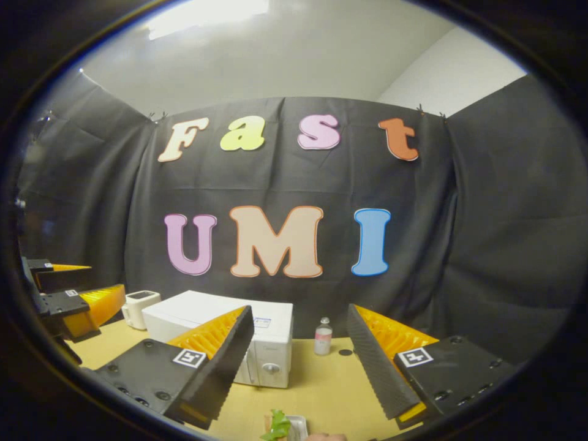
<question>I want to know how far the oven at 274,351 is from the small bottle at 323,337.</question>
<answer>30.6 cm</answer>
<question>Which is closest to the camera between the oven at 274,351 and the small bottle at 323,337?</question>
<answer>the oven</answer>
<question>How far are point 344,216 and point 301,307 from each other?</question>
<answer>44.6 cm</answer>
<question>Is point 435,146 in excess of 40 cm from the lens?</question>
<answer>yep</answer>
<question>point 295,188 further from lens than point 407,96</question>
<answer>nope</answer>
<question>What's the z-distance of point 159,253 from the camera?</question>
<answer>74.2 cm</answer>
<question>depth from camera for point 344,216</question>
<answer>74.7 cm</answer>
